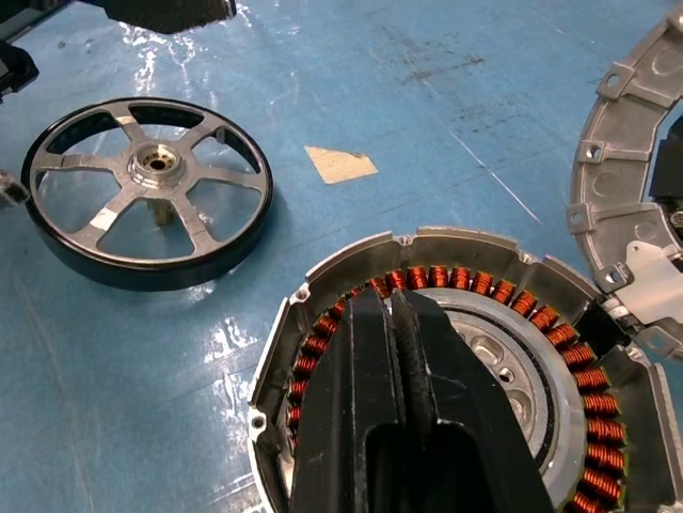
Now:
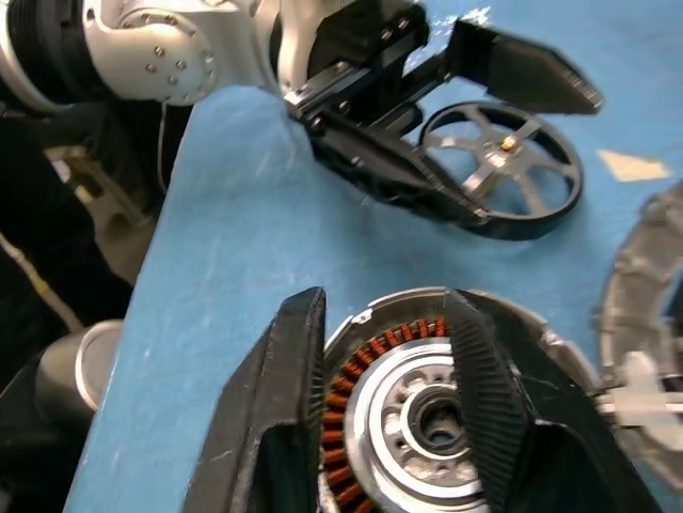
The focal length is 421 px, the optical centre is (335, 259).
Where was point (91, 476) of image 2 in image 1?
out of view
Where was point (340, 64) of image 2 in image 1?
out of view
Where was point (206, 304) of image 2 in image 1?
out of view
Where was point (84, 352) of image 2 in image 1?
out of view
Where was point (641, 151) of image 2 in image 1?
[351, 144]
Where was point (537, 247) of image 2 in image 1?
[221, 289]
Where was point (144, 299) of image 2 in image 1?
out of view
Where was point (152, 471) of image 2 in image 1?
out of view
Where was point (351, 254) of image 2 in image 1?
out of view
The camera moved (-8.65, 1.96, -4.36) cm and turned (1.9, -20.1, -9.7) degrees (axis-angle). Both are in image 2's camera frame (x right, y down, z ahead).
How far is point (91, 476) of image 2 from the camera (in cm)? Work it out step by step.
In image 1: out of view, so can't triangulate
Depth ≈ 17.8 cm
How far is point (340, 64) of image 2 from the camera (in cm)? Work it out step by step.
In image 1: out of view, so can't triangulate
Depth ≈ 16.5 cm
